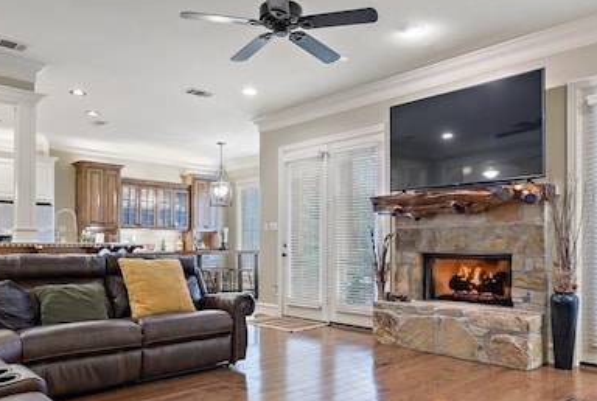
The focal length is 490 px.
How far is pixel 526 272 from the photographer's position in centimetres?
422

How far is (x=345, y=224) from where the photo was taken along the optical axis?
234 inches

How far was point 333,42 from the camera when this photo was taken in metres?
4.62

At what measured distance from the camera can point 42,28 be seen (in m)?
4.41

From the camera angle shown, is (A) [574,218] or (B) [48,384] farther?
(A) [574,218]

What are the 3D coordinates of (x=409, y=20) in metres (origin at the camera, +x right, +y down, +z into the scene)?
(0.93, -1.48, 4.20)

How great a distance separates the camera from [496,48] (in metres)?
4.65

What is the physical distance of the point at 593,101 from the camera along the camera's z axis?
4.10m

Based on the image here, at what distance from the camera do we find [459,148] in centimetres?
471

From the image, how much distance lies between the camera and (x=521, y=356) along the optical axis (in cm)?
383

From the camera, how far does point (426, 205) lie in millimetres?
4860

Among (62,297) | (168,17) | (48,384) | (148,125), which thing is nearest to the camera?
(48,384)

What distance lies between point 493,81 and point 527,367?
2528mm

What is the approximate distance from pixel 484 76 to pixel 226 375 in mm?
3648

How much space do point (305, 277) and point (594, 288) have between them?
3390mm

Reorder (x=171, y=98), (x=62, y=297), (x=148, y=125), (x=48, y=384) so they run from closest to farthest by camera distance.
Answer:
(x=48, y=384)
(x=62, y=297)
(x=171, y=98)
(x=148, y=125)

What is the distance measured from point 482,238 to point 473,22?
1.89m

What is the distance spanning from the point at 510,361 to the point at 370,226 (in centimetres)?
225

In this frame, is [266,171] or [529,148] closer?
[529,148]

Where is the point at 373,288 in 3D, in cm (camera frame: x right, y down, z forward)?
(88, 103, 559)

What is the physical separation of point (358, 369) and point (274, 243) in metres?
3.25

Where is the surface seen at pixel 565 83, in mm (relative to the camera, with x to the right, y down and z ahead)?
(2294, -995, 4281)

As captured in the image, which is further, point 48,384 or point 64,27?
point 64,27
